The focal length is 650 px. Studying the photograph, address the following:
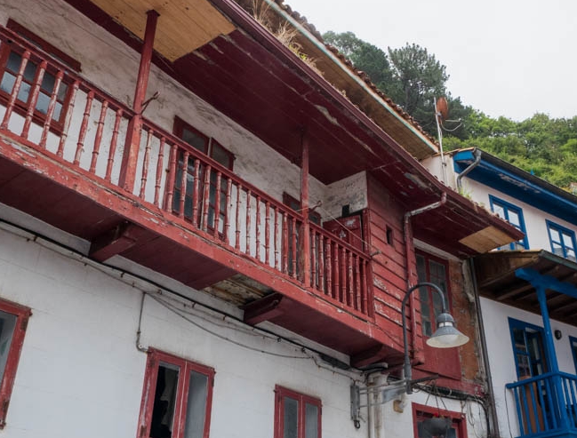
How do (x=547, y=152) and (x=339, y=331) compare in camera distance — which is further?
(x=547, y=152)

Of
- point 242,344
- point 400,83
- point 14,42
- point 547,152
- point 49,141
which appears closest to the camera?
point 14,42

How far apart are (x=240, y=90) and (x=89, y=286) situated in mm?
3561

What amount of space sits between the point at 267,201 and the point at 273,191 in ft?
6.99

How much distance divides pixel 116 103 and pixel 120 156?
136 centimetres

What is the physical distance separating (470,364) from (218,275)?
23.7 feet

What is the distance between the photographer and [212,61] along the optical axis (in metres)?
8.69

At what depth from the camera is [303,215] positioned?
28.9 ft

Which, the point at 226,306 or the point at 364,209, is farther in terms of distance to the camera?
the point at 364,209

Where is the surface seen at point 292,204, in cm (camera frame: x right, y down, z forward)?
(8, -24, 1081)

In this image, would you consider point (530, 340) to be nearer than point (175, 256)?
No

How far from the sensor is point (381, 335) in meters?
9.51

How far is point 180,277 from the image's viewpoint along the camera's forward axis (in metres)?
7.87

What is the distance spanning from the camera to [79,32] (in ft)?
27.2

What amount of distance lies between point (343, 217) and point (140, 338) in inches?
175

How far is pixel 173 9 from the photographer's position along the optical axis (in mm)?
7785

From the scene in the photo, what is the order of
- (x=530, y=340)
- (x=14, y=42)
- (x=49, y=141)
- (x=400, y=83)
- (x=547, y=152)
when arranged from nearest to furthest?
(x=14, y=42) < (x=49, y=141) < (x=530, y=340) < (x=400, y=83) < (x=547, y=152)

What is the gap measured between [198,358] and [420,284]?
302 cm

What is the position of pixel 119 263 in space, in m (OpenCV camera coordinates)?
(-1.90, 0.50, 7.47)

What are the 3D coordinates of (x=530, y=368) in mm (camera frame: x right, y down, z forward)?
(5295, 3266, 14259)

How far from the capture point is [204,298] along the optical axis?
8.30 meters

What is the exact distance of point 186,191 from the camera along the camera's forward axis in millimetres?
8746

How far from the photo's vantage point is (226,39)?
8.16 metres
